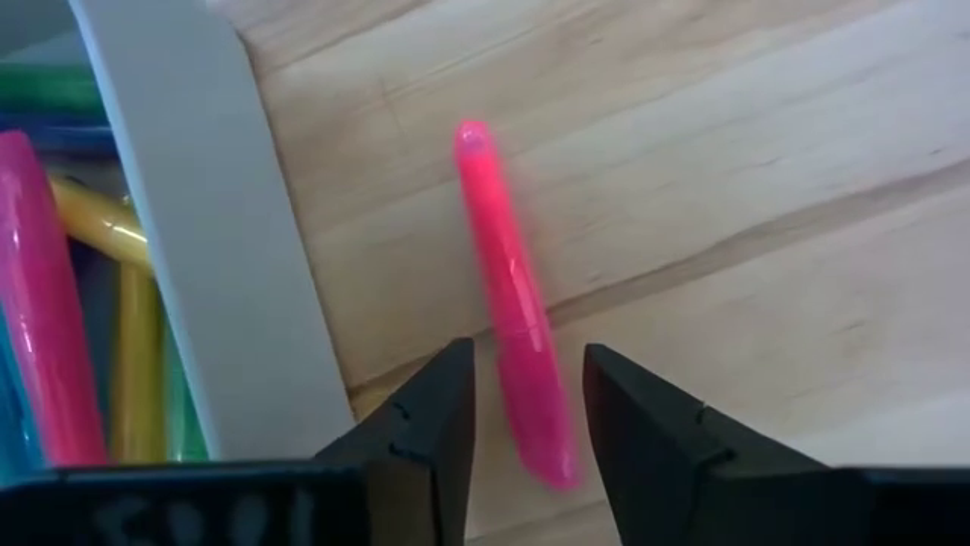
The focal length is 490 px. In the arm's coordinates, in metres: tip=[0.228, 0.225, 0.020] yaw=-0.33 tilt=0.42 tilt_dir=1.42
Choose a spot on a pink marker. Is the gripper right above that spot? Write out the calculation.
Pink marker: at (513, 296)
Where the gripper would land: (534, 361)
Offset right in the picture ≈ -0.005 m
Offset up in the picture ≈ 0.015 m
Picture right, in the arm's axes = (cos(yaw), sin(yaw)) = (cos(-0.33), sin(-0.33)) = (0.946, -0.324)
Picture up, in the arm's axes = (-sin(yaw), cos(yaw)) = (0.324, 0.946)
Move = offset right × picture right + offset up × picture up = -0.005 × (0.946, -0.324) + 0.015 × (0.324, 0.946) = (0.000, 0.016) m
Target = tip + move = (0.228, 0.225) + (0.000, 0.016) = (0.228, 0.241) m
Distance to move = √(0.000² + 0.016²) = 0.016 m
Lined up (within 0.02 m)? 0.016 < 0.02, so yes
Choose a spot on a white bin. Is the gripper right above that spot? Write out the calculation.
White bin: at (212, 228)
Where the gripper would land: (534, 361)
Offset right in the picture ≈ -0.061 m
Offset up in the picture ≈ 0.028 m
Picture right, in the arm's axes = (cos(yaw), sin(yaw)) = (cos(-0.33), sin(-0.33)) = (0.946, -0.324)
Picture up, in the arm's axes = (-sin(yaw), cos(yaw)) = (0.324, 0.946)
Move = offset right × picture right + offset up × picture up = -0.061 × (0.946, -0.324) + 0.028 × (0.324, 0.946) = (-0.049, 0.046) m
Target = tip + move = (0.228, 0.225) + (-0.049, 0.046) = (0.179, 0.271) m
Distance to move = √((-0.049)² + 0.046²) = 0.067 m
Lined up (within 0.02 m)? 0.067 ≥ 0.02, so no
